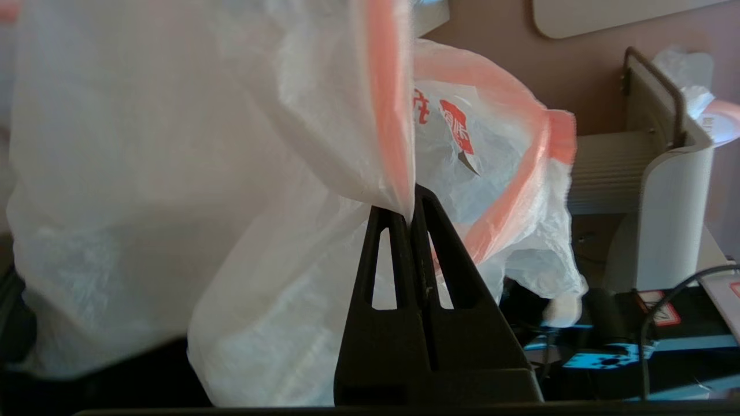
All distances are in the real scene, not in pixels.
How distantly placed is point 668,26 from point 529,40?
0.264 meters

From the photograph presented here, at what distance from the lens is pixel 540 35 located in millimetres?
835

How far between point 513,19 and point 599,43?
0.629 feet

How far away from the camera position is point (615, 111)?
34.55 inches

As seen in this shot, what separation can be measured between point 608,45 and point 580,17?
0.293 ft

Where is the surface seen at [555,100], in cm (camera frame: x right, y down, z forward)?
(44.8, -27.2, 90.1)

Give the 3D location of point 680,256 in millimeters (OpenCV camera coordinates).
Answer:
(443, 63, 530)

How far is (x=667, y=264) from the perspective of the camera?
1.768ft

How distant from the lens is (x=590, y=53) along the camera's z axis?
2.721 ft

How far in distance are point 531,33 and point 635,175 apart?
0.404 m

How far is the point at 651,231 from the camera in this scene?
53.2 cm

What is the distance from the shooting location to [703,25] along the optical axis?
75.2 cm

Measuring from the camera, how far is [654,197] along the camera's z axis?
20.28 inches

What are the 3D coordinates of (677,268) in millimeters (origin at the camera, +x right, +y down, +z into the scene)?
(444, 81, 537)

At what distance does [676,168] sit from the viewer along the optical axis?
491 mm

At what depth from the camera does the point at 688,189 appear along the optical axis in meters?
0.495
